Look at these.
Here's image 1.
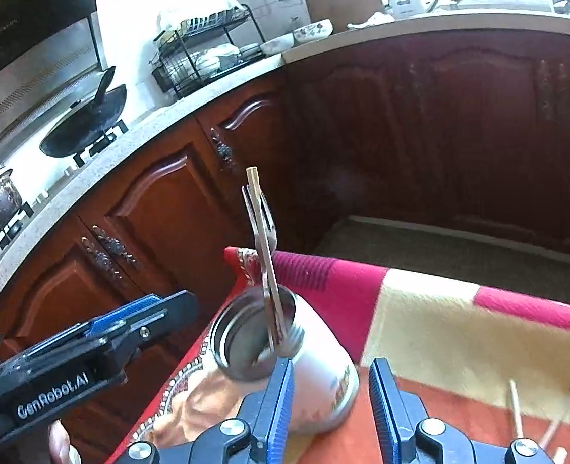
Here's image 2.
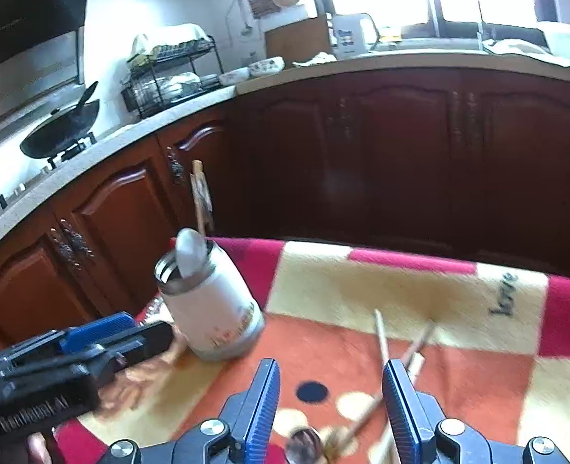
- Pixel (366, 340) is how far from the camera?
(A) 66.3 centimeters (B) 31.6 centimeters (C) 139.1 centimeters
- (B) 31.6 centimeters
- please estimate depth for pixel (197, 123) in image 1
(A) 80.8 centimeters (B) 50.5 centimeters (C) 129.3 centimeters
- (A) 80.8 centimeters
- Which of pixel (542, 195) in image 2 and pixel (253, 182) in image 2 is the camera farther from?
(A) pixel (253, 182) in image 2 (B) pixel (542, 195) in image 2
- (A) pixel (253, 182) in image 2
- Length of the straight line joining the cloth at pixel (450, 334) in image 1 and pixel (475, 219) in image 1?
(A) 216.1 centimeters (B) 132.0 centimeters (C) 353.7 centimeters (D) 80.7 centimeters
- (D) 80.7 centimeters
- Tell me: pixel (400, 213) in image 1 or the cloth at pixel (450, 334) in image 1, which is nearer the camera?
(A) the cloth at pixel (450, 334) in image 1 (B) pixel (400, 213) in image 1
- (A) the cloth at pixel (450, 334) in image 1
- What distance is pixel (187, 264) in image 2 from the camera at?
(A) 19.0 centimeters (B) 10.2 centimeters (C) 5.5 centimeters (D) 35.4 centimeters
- (D) 35.4 centimeters
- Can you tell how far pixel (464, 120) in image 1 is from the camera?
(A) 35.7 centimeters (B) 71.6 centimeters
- (B) 71.6 centimeters
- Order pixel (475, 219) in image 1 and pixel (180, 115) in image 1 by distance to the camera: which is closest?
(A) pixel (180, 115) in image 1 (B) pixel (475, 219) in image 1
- (A) pixel (180, 115) in image 1
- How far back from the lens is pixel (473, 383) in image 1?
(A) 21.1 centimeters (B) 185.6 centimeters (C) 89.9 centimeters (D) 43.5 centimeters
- (A) 21.1 centimeters
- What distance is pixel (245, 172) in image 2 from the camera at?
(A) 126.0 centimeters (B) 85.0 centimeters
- (A) 126.0 centimeters
